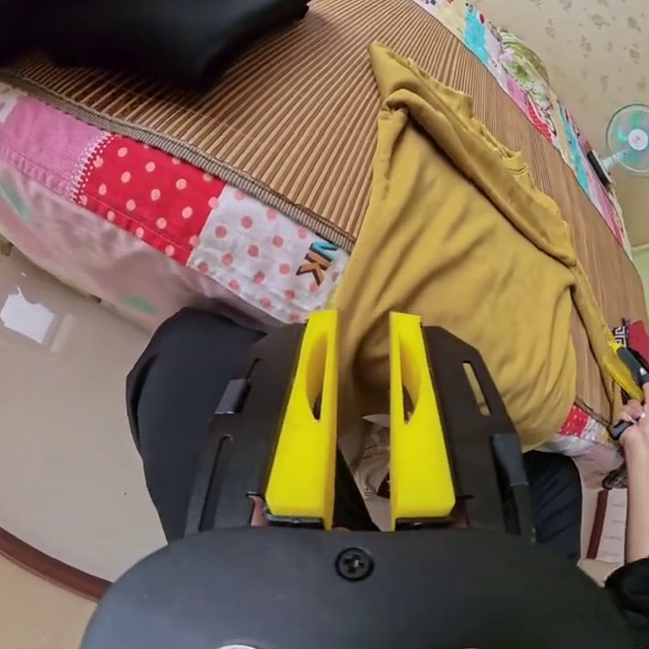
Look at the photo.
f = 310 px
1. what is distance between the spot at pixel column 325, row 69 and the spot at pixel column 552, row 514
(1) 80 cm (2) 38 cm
(1) 80 cm
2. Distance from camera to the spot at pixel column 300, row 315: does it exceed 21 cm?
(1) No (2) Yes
(2) Yes
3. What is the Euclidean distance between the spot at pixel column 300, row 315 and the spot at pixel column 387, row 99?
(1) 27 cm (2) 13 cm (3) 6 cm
(1) 27 cm
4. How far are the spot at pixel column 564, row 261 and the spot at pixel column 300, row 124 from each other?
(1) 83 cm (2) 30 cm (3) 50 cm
(3) 50 cm
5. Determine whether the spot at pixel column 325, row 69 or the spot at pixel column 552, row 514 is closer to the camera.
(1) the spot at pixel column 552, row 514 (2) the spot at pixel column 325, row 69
(2) the spot at pixel column 325, row 69
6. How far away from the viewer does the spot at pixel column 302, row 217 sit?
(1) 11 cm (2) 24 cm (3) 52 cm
(2) 24 cm
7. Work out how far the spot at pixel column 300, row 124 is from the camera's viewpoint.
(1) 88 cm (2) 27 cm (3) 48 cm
(2) 27 cm
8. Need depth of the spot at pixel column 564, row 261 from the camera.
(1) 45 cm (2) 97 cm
(1) 45 cm
